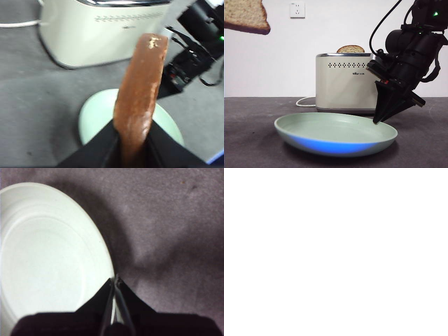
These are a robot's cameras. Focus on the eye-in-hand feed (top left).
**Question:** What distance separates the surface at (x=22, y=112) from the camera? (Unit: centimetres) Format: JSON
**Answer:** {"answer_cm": 43.3}

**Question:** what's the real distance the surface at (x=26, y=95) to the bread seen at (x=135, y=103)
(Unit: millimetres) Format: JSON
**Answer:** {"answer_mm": 393}

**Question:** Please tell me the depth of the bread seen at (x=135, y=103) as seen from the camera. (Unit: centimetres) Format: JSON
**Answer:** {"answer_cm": 9.9}

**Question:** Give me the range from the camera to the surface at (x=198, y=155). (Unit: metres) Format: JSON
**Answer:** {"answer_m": 0.487}

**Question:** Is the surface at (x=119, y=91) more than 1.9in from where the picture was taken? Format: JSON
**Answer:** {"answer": true}

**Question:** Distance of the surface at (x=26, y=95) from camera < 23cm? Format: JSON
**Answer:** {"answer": false}

